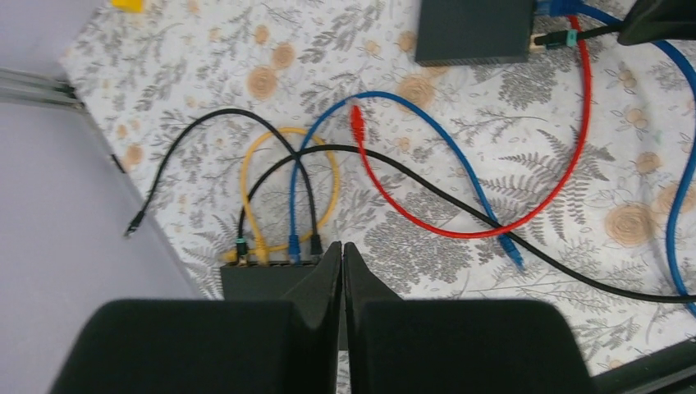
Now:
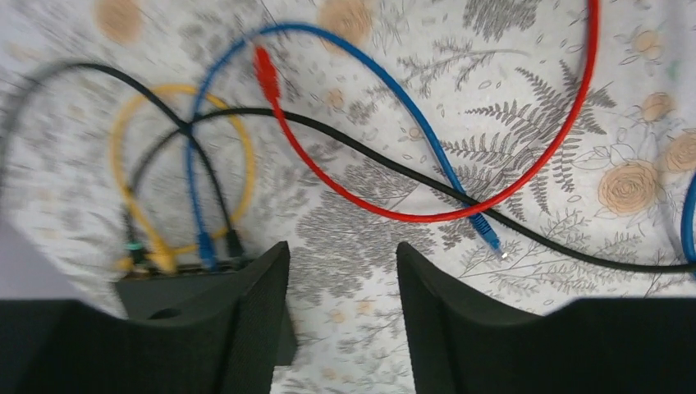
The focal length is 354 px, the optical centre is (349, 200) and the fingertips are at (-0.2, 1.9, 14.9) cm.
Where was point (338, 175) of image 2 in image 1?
[400, 199]
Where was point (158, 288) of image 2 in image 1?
[253, 275]
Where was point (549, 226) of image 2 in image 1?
[565, 251]
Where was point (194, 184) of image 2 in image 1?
[293, 198]
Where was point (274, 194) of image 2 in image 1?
[350, 211]
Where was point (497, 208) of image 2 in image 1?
[523, 234]
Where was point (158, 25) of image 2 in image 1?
[287, 89]
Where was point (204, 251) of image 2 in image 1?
[293, 248]
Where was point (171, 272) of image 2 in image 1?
[265, 264]
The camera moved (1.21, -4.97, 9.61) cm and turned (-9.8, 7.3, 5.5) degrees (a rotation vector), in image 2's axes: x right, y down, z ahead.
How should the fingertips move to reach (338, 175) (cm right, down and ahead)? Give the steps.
Match in image 1: (400, 199)
Lens distortion: small
Without the rotation = (400, 199) rotated by (9.8, -7.3, -5.5) degrees = (352, 135)
Parallax in y = 135 − 175 = -40 px
Pixels from centre = 135 − 200 = -65 px
Depth = (focal length × move down − pixels from centre × move ahead) / parallax = (354 × (-4.97) − (-65) × 9.61) / (-40) = (-1759.38 − (-624.65)) / (-40) = -1134.73 / (-40) = 28.4 cm
Right of the camera = (x − centre x) × depth / focal length = (338 − 349) × 28.4 / 354 = -0.9 cm
Down from the camera = (y − centre y) × depth / focal length = (175 − 200) × 28.4 / 354 = -2.0 cm
From the fingertips = (right, down, depth) − fingertips = (-0.9, -2.0, 28.4) − (-0.2, 1.9, 14.9) = (-0.7, -3.9, 13.5) cm
Would closing now pinch that exact spot? no
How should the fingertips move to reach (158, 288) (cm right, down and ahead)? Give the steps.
Match in image 1: (253, 275)
Lens distortion: small
Without the rotation = (253, 275) rotated by (9.8, -7.3, -5.5) degrees = (211, 226)
Parallax in y = 226 − 288 = -62 px
Pixels from centre = 226 − 200 = 26 px
Depth = (focal length × move down − pixels from centre × move ahead) / parallax = (354 × (-4.97) − 26 × 9.61) / (-62) = (-1759.38 − 249.86) / (-62) = -2009.24 / (-62) = 32.4 cm
Right of the camera ≈ -17.7 cm
Down from the camera ≈ 8.1 cm
From the fingertips = (right, down, depth) − fingertips = (-17.7, 8.1, 32.4) − (-0.2, 1.9, 14.9) = (-17.5, 6.2, 17.5) cm
Would closing now pinch that exact spot? no
